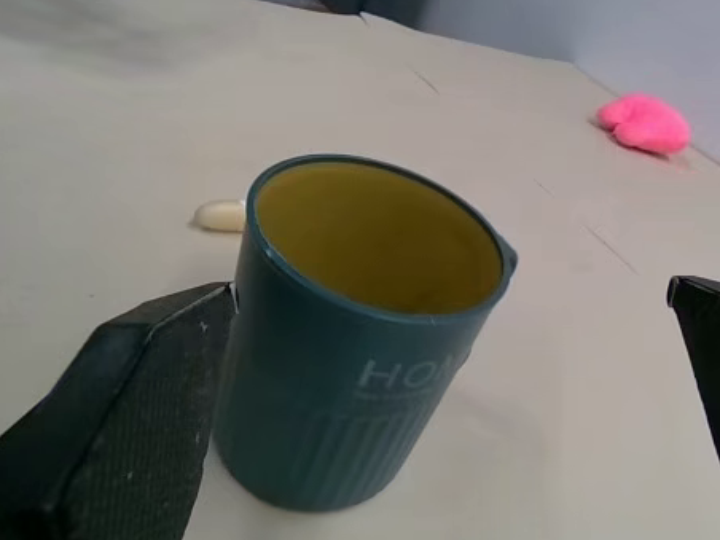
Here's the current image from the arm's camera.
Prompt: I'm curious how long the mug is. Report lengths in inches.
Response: 4.4

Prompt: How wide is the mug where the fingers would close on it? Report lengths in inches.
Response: 2.6

